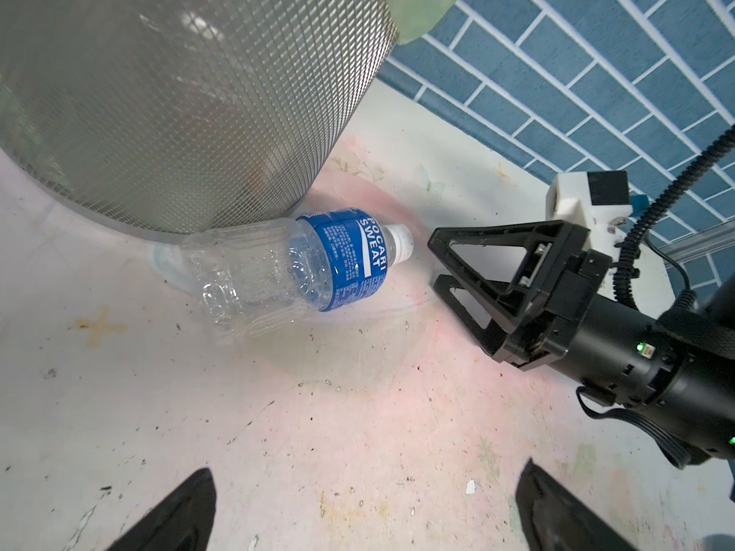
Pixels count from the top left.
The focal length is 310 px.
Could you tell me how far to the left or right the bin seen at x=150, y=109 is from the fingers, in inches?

Left 3.2in

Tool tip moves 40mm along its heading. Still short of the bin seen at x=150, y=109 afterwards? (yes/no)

Yes

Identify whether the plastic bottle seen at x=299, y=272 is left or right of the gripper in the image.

Left

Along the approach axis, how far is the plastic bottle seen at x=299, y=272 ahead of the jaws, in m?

About 0.110m

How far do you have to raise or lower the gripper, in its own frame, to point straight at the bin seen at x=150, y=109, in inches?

Up 3.8in

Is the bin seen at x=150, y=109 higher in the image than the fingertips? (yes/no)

Yes

